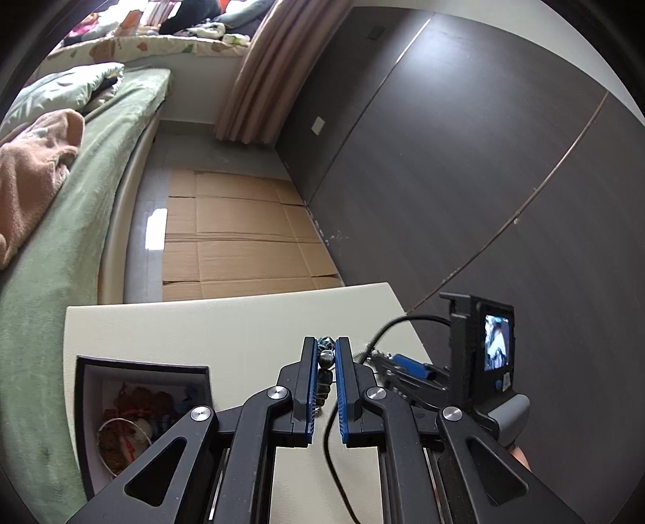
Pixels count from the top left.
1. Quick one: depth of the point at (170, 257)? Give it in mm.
715 millimeters from the camera.
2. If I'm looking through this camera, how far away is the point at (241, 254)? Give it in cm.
Estimated at 86.7 centimeters.
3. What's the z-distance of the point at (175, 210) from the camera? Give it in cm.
I'd say 83.7 centimeters.
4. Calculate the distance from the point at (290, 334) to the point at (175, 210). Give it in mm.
Somewhere around 870 millimeters.
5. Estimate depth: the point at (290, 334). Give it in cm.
Approximately 26.1 centimeters.
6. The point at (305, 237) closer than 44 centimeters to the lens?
No
